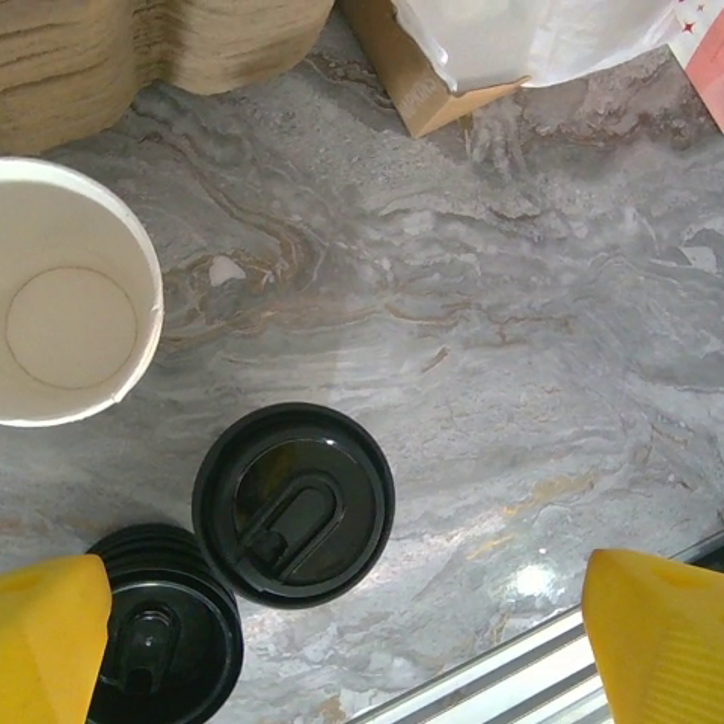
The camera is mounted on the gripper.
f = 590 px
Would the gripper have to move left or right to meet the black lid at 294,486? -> Left.
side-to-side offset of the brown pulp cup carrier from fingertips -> Just about 131 mm to the left.
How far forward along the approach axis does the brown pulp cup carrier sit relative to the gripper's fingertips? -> About 191 mm.
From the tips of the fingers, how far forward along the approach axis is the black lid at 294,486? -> Approx. 130 mm.
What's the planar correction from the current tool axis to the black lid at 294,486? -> It's 19 mm to the left and 80 mm down in the gripper's frame.
